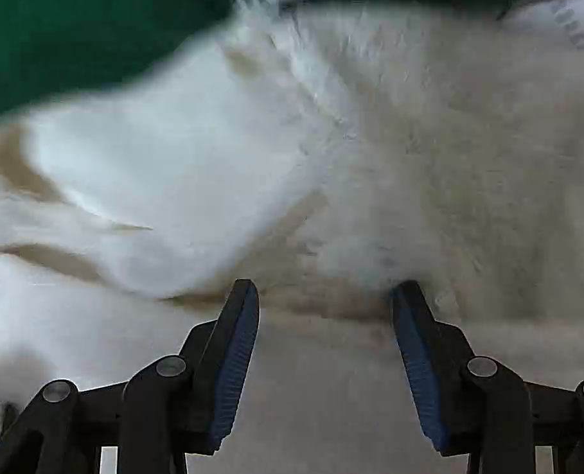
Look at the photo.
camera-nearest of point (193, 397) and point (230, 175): point (193, 397)
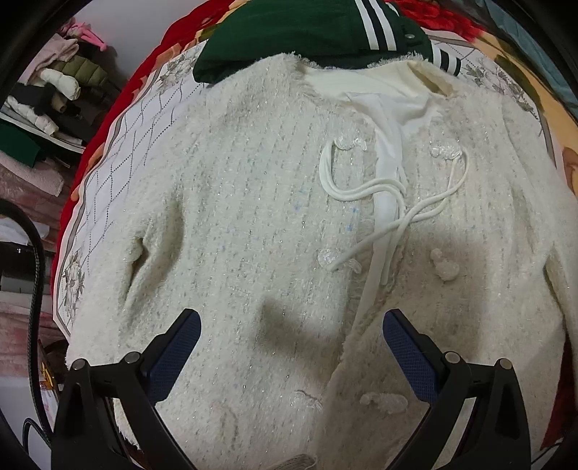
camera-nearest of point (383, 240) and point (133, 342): point (383, 240)
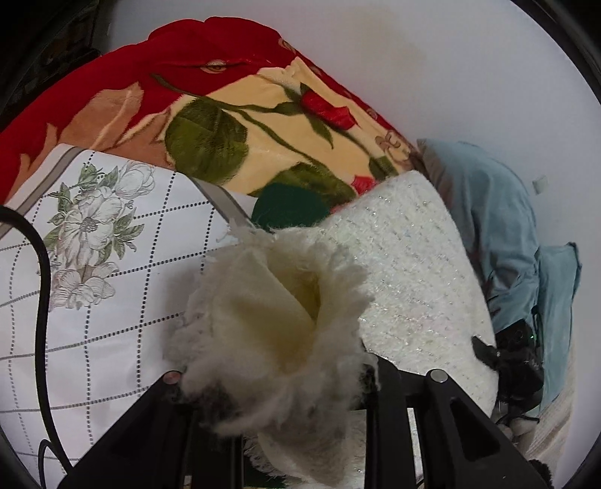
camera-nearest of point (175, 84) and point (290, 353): point (290, 353)
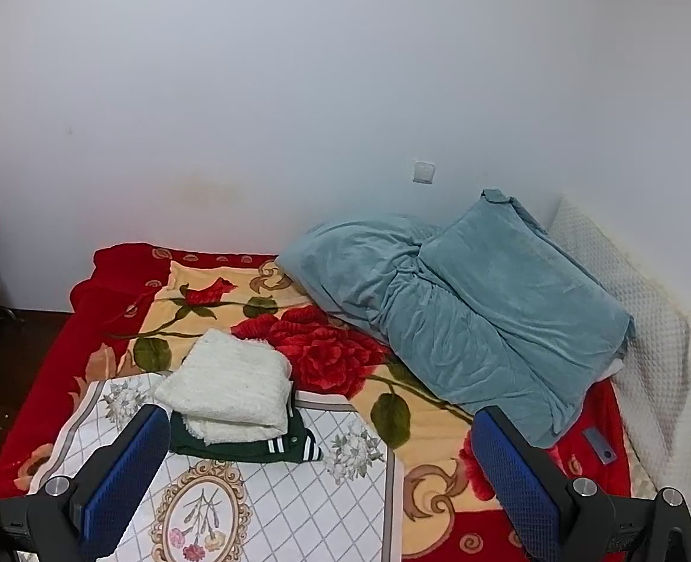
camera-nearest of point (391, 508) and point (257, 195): point (391, 508)
